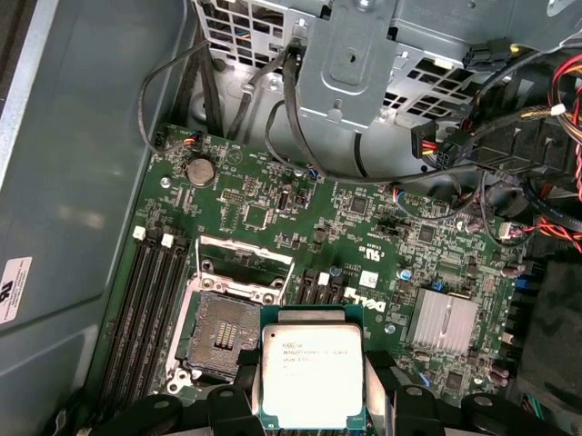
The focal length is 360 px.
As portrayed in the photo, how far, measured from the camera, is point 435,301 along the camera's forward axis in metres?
0.274

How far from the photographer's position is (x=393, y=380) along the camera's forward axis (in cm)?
12.1

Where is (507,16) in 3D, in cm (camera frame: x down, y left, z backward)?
(-11.6, -12.2, -20.0)

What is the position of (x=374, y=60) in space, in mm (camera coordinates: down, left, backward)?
(-91, -46, -199)

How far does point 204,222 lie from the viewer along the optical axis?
27.2 cm

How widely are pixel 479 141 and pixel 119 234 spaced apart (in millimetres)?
247

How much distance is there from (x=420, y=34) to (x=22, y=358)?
10.81 inches

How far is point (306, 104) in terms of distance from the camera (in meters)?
0.196

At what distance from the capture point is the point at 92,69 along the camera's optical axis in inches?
6.66

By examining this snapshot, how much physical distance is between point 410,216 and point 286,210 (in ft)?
0.320

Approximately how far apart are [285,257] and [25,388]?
17.6 centimetres

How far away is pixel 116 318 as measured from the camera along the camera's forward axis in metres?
0.263

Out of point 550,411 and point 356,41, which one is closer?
point 356,41

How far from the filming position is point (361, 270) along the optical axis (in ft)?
0.915

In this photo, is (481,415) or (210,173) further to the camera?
(210,173)

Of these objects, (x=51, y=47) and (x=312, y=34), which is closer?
(x=51, y=47)

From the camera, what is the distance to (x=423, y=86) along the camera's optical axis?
243mm
